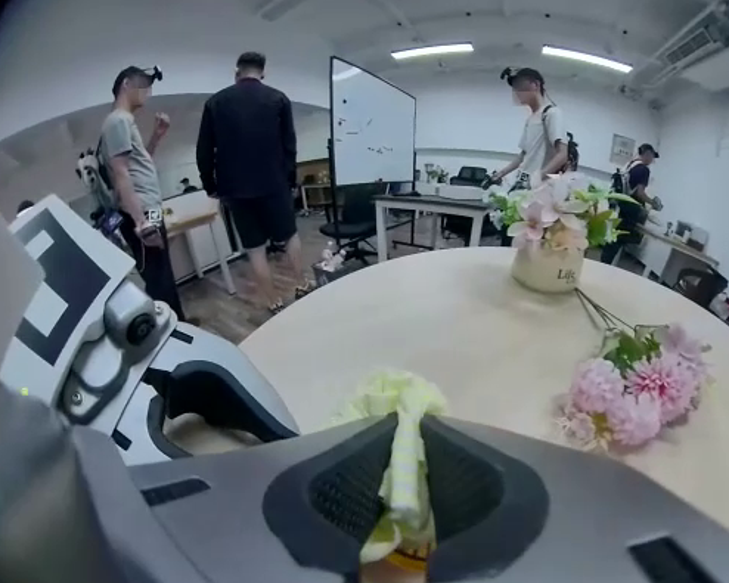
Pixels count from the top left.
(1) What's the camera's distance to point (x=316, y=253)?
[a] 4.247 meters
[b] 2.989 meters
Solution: [b] 2.989 meters
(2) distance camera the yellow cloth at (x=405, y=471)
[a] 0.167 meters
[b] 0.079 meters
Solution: [b] 0.079 meters
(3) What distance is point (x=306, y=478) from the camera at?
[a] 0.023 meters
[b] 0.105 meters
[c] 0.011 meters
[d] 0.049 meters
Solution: [d] 0.049 meters
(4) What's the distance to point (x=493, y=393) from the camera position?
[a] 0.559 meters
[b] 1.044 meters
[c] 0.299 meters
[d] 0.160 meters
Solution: [d] 0.160 meters
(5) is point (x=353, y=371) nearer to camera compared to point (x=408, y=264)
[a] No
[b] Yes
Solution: [b] Yes
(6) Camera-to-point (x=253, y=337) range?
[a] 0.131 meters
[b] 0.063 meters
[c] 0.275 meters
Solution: [c] 0.275 meters
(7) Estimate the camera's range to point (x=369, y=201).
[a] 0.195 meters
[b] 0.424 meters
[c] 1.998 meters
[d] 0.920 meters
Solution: [c] 1.998 meters
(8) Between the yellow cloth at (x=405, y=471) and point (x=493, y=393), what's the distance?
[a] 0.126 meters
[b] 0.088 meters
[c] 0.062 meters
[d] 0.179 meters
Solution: [a] 0.126 meters
